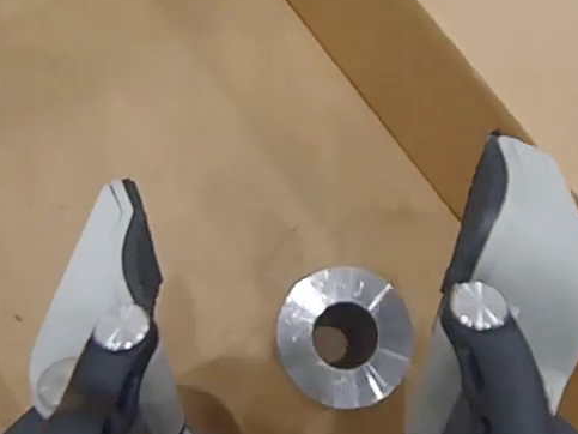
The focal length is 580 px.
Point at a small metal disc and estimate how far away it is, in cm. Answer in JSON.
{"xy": [354, 309], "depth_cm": 19.4}
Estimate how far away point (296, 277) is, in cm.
20.7
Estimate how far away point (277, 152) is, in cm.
21.9
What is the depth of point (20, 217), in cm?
20.8
